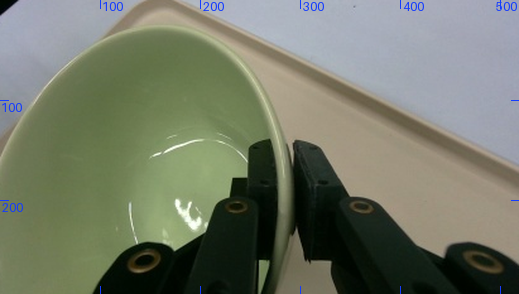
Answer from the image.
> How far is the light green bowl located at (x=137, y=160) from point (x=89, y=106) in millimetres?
about 34 mm
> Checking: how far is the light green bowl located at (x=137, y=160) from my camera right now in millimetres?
about 132 mm
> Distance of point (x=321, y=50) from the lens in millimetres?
about 211 mm
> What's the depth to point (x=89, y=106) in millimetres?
about 108 mm
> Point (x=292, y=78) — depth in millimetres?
about 206 mm
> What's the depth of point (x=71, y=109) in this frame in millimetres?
about 105 mm
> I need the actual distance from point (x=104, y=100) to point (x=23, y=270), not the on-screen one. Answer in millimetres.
about 66 mm
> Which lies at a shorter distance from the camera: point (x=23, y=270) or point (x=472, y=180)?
point (x=23, y=270)
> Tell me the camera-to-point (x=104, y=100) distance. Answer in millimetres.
about 109 mm
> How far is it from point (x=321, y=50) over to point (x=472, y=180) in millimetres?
about 132 mm
